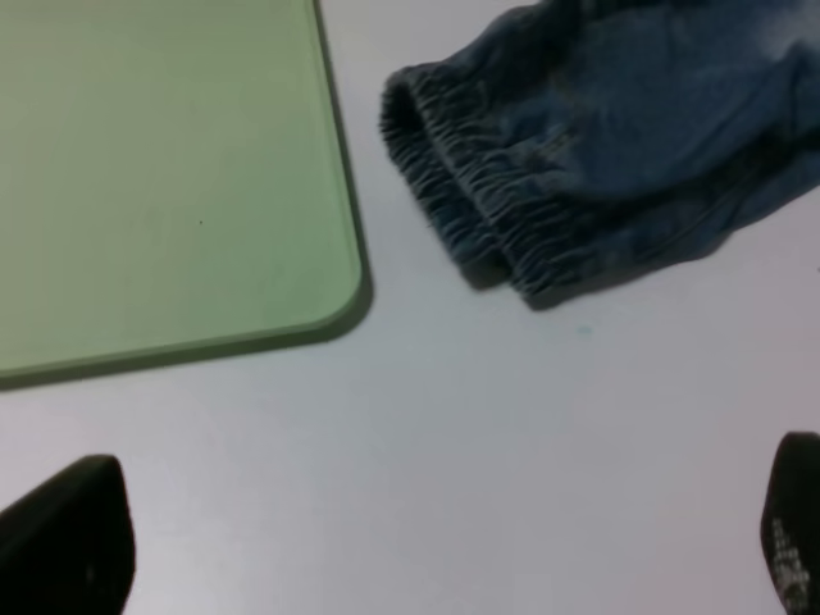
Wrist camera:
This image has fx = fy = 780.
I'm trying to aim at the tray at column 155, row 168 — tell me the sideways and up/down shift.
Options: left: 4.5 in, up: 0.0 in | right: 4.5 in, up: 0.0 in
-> left: 4.5 in, up: 0.0 in
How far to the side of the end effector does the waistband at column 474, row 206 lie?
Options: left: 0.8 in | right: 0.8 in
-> right: 0.8 in
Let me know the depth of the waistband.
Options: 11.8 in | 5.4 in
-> 11.8 in
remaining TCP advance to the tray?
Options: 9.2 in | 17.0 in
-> 9.2 in
